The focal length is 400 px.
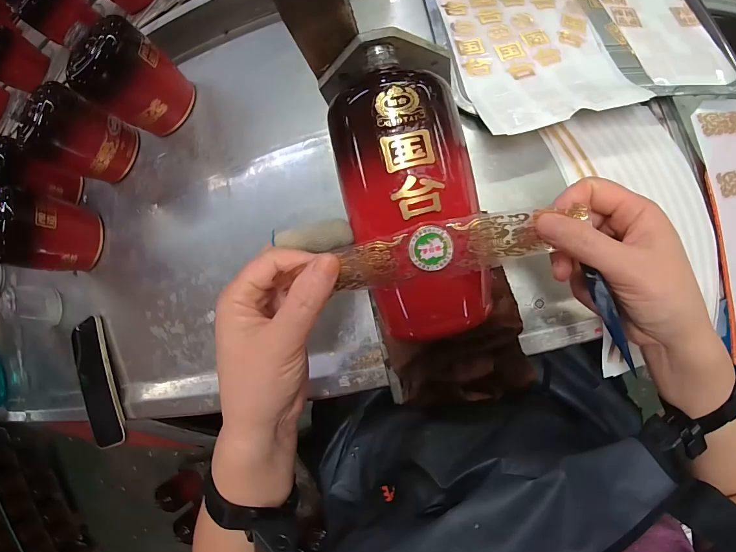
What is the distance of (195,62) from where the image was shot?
412mm

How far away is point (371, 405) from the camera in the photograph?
38.1 centimetres

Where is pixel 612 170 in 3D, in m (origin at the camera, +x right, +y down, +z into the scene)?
(0.220, -0.100, 0.307)

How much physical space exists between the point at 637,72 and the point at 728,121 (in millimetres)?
117

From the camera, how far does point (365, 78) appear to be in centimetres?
23.9

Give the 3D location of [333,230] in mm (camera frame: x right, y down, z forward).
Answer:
(-22, -28, 247)

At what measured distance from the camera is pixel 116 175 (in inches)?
16.05

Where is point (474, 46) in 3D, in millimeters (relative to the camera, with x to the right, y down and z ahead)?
(95, -229, 338)

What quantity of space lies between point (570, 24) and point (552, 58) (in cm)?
6.0

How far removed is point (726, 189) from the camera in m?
0.266

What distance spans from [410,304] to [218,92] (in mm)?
350

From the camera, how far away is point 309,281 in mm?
216

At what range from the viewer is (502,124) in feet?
0.963

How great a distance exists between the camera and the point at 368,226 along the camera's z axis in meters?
0.239

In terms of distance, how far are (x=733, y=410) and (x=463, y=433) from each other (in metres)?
0.217

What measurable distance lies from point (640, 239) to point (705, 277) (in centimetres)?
18.6

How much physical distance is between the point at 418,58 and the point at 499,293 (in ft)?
0.589

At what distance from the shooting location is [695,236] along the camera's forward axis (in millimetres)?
281
